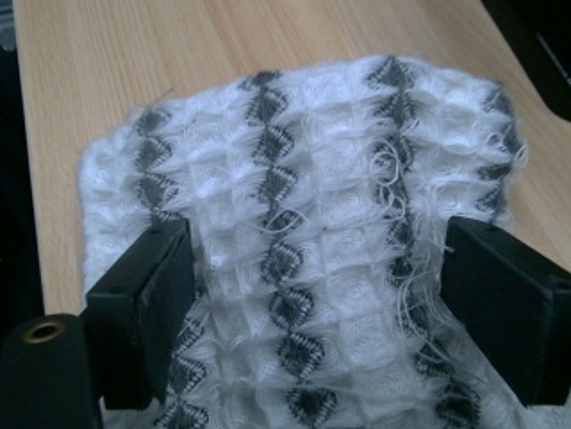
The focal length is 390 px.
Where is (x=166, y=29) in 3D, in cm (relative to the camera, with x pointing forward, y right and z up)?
(17.1, -5.3, 8.2)

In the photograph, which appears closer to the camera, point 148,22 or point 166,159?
point 166,159

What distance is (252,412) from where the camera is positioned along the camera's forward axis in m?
0.087

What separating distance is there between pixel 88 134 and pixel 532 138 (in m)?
0.168

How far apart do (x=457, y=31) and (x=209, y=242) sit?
0.150 m

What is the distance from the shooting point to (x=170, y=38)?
0.169 meters

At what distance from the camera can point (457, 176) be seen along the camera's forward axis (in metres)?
0.094

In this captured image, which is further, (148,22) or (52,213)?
(148,22)

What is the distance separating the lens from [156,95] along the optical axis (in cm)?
15.5

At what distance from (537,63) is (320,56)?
8.7cm

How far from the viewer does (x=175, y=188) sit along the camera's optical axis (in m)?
0.098

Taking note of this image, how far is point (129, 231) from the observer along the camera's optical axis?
0.100m

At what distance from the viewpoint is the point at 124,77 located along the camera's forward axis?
0.159m

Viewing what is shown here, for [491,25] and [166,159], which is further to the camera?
[491,25]

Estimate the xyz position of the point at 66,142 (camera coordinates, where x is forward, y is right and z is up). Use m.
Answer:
(0.145, -0.082, 0.027)

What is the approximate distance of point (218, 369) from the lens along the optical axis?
0.090 meters

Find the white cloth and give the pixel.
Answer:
[309,222]

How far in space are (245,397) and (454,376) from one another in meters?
0.048
